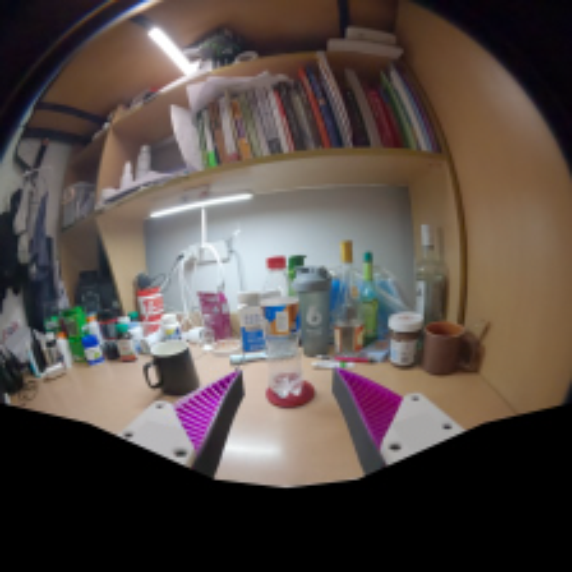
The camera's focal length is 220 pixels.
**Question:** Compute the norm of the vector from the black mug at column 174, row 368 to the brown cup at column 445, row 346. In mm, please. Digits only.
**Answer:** 539

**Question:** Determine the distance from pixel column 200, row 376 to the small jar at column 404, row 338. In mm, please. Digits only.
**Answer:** 467

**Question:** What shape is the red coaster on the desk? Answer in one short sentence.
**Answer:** The red coaster is round.

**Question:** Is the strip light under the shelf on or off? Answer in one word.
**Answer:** On

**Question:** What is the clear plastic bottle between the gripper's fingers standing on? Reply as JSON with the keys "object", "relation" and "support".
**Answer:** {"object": "clear plastic bottle", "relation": "on", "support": "red coaster"}

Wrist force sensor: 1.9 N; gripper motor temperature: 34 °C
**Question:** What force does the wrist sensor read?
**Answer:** It reads 1.9 N.

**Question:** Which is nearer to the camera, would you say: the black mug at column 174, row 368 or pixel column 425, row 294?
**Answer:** black mug at column 174, row 368

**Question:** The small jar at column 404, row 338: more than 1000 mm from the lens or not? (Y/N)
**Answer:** N

